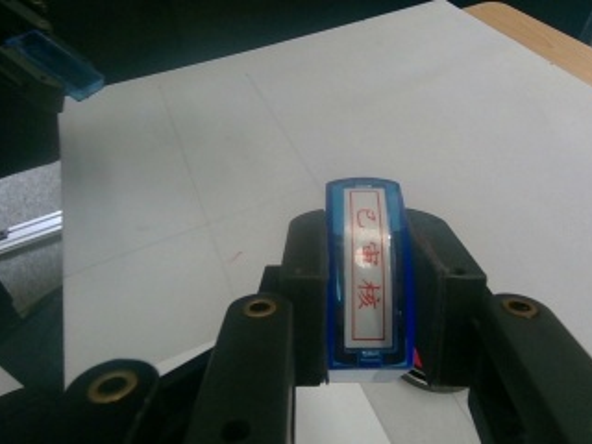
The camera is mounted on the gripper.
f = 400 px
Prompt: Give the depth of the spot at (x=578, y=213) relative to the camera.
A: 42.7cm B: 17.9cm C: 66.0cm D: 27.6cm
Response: D

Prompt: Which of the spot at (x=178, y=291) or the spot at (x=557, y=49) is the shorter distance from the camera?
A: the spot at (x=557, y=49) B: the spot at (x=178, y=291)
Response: B

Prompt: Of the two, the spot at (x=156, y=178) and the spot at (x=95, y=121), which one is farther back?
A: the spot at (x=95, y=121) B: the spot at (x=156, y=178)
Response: A

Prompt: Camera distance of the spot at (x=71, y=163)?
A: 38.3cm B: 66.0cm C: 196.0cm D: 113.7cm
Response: A

